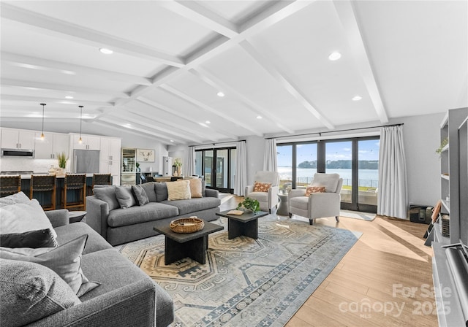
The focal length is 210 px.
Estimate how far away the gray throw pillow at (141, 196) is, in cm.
361.5
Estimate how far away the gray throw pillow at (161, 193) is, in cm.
412.9
